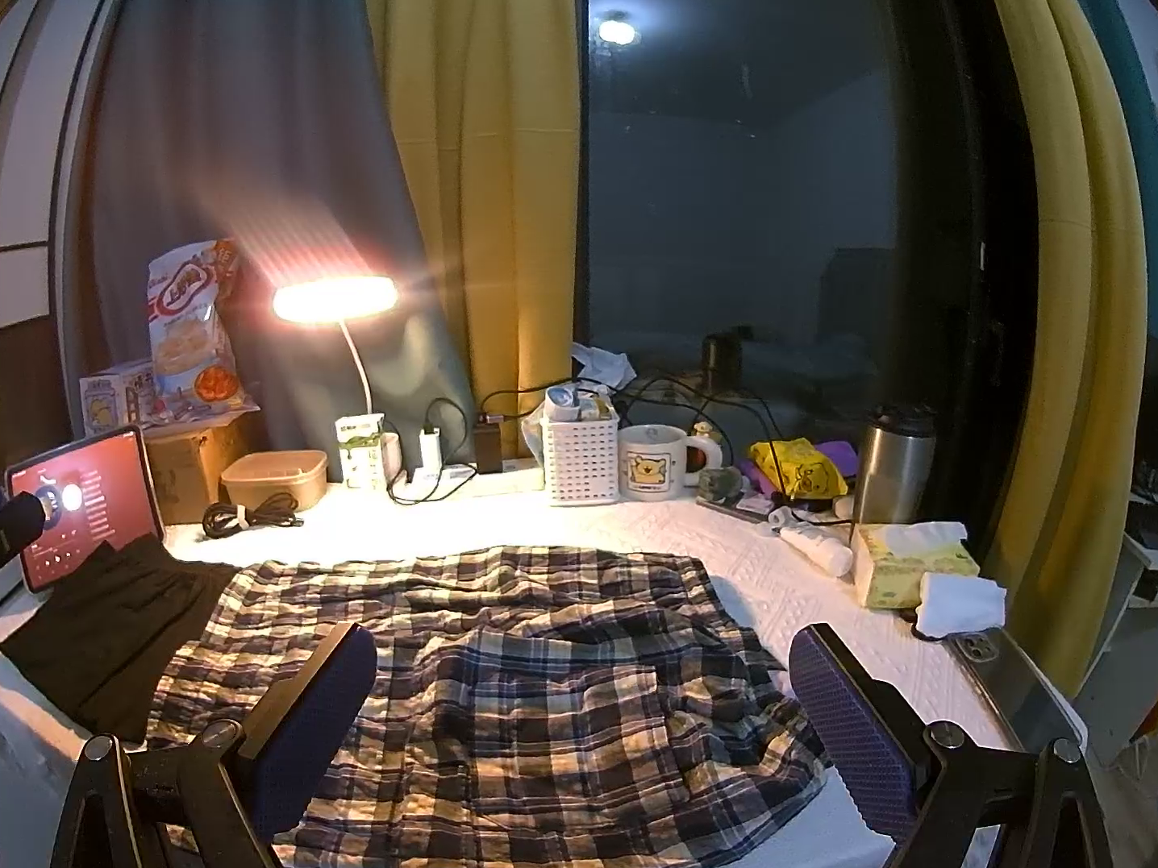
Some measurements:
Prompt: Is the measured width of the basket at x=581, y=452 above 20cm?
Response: no

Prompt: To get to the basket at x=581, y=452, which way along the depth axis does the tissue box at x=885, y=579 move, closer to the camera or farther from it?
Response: farther

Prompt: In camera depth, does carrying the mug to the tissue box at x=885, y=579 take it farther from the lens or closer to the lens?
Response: closer

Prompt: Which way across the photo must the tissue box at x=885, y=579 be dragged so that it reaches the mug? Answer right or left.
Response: left

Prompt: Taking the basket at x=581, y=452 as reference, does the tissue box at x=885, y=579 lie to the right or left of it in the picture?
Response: right

